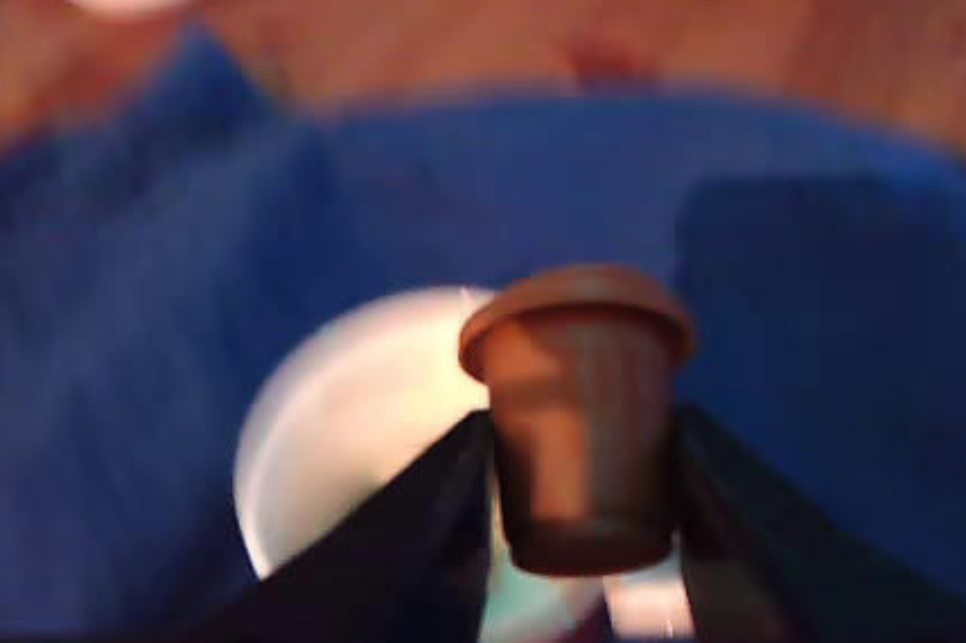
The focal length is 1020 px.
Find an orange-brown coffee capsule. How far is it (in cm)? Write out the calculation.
Pixel: (578, 409)
Edge pixels: (556, 270), (635, 569)
Apparent size = sqrt((635 - 556)**2 + (569 - 270)**2) = 309 px
Real size ~ 3.4 cm
Depth = focal length * real size / apparent size = 1020 * 3.4 / 309 = 11.2 cm
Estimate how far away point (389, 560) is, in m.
0.089
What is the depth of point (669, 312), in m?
0.116
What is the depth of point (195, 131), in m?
0.357
